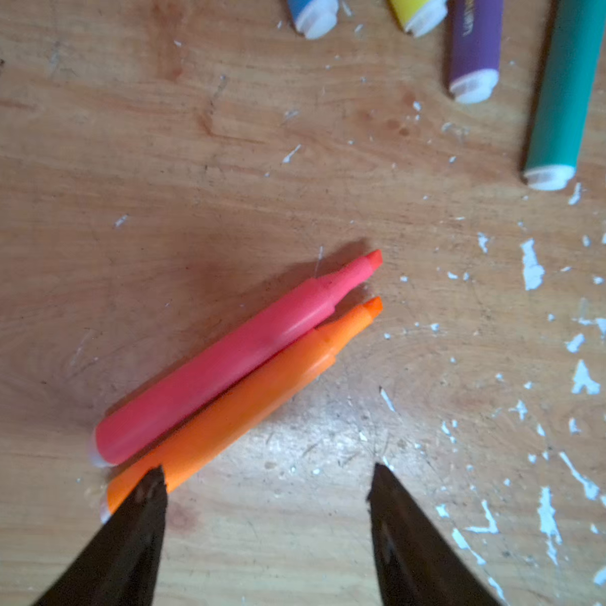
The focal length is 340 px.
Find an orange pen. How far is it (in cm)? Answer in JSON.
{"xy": [242, 405], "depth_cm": 12.3}
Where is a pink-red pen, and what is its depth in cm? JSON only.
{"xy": [229, 362], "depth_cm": 12.2}
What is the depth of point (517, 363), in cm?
14.7
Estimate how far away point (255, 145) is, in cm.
12.6
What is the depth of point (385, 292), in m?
0.137
